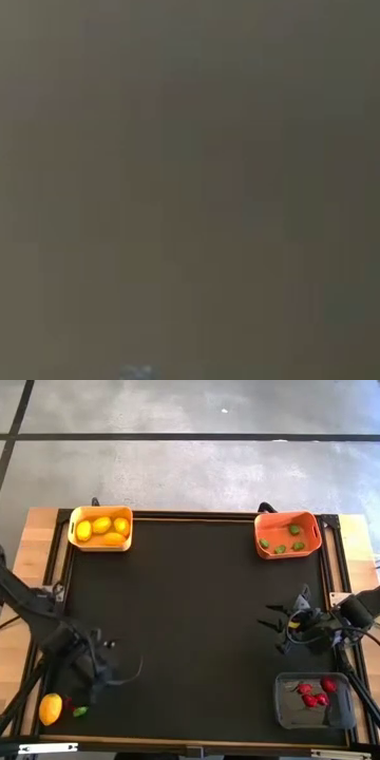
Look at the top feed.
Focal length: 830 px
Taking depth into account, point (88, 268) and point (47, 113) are 4cm apart.
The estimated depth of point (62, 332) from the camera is 22cm.
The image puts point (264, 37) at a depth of 21cm.
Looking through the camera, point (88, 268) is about 21cm away.
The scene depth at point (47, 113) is 21cm.
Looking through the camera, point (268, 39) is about 21cm away.
